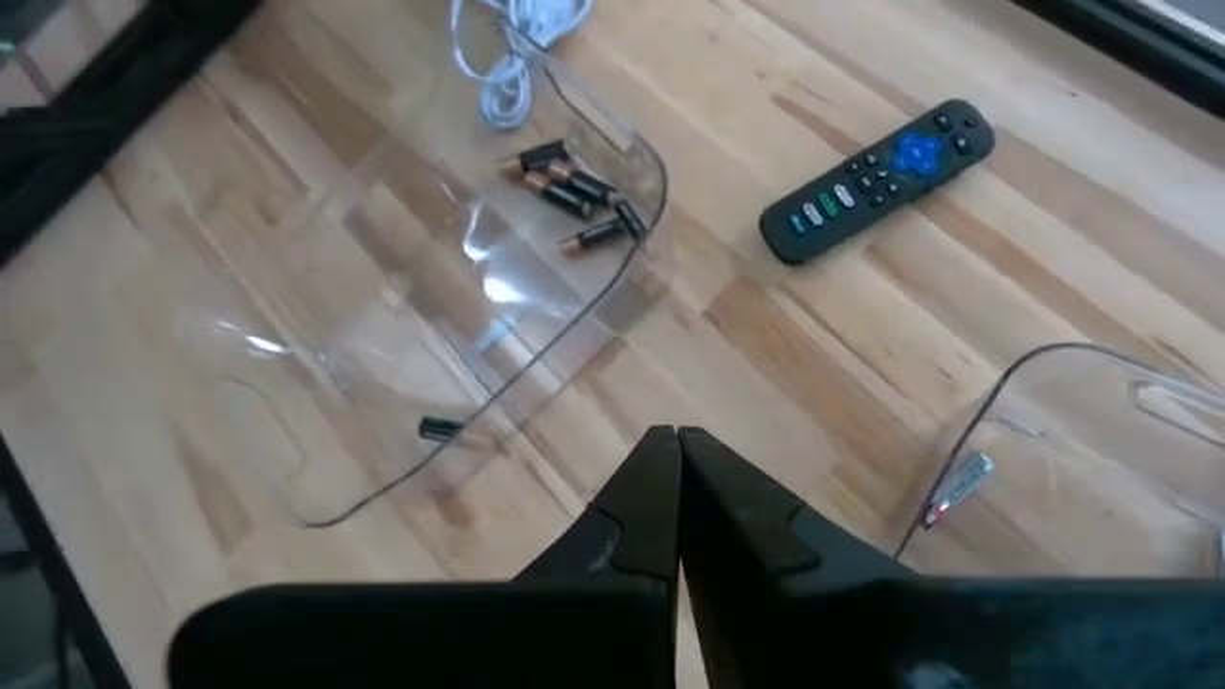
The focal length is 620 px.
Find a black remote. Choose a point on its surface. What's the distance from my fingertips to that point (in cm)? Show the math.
Where the fingertips would meet: pixel (683, 452), depth ≈ 10.9 cm
Black remote: pixel (908, 163), depth ≈ 35.8 cm
Forward = object depth - fingertip depth = 35.8 - 10.9 = 24.9 cm
Right of the fingertips ≈ 15.4 cm
Down from the fingertips ≈ -12.4 cm
Total distance = √(forward² + right² + down²) = √(24.9² + 15.4² + (-12.4)²) = 31.8 cm
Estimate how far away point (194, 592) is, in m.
0.425
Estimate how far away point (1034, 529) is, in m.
0.325
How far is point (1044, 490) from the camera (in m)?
0.328
